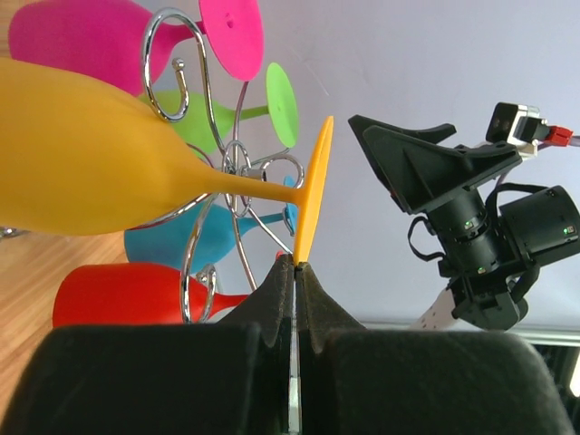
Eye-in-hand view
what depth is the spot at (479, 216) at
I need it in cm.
About 33.9 centimetres from the camera.

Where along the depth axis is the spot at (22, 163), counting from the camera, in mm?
About 128 millimetres from the camera.

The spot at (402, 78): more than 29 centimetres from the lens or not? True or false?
true

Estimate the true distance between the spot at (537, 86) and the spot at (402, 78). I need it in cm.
roughly 21.8 centimetres

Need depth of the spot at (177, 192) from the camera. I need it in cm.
It's about 15.2 centimetres away.

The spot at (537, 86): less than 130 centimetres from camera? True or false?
true

